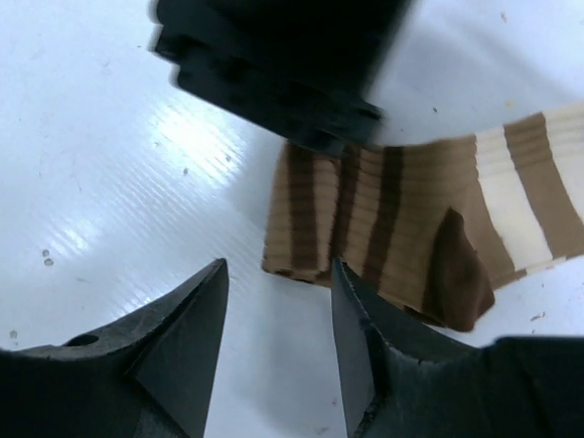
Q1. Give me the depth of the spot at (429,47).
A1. approximately 22.8 centimetres

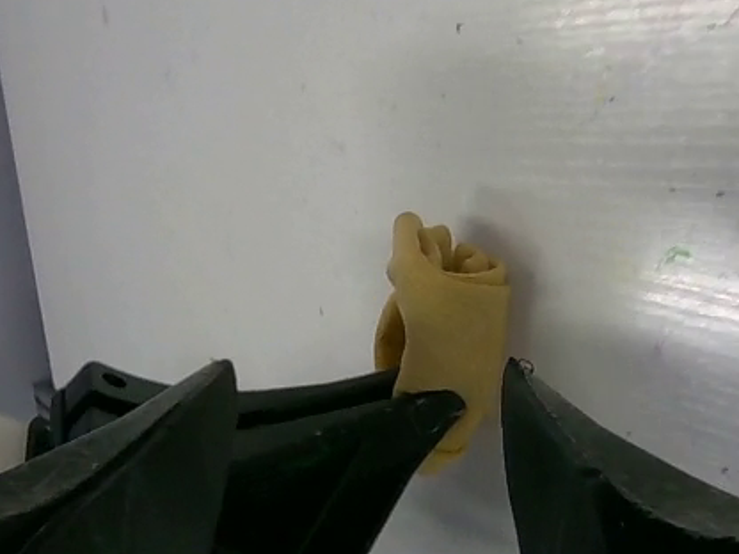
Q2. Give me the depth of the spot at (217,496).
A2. approximately 13.4 centimetres

